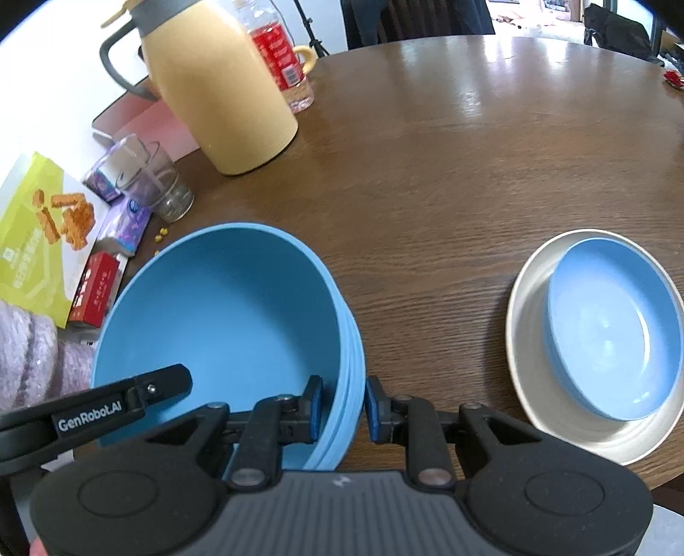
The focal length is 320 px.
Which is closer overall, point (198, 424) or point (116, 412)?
point (198, 424)

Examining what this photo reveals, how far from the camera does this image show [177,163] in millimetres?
499

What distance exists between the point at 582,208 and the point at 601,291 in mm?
113

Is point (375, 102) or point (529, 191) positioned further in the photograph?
point (375, 102)

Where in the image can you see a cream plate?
(526, 342)

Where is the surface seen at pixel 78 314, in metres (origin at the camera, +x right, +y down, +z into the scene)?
(-0.370, 0.008, 0.331)

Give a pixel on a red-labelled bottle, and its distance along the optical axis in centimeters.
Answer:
(281,64), 35.3 centimeters

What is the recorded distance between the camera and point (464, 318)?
25.2cm

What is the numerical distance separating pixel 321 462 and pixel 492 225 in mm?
268

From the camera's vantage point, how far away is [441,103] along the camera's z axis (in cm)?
36.1

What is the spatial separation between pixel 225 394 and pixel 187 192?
0.364 metres

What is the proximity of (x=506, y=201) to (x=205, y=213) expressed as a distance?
0.377 metres

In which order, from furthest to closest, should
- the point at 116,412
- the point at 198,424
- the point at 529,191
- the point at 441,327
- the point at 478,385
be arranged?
the point at 529,191 > the point at 441,327 > the point at 478,385 > the point at 116,412 > the point at 198,424

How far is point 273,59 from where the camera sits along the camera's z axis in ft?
1.114

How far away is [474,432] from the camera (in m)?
0.074

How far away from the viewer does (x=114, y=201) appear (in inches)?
15.63

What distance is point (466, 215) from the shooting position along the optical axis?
0.938 feet

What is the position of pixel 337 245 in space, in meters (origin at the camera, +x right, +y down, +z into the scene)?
(-0.005, -0.063, 0.312)

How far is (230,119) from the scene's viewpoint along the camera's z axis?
0.327m

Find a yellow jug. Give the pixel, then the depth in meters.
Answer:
(218, 89), 0.286 meters

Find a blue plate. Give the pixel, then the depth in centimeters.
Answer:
(616, 329), 18.9 centimeters
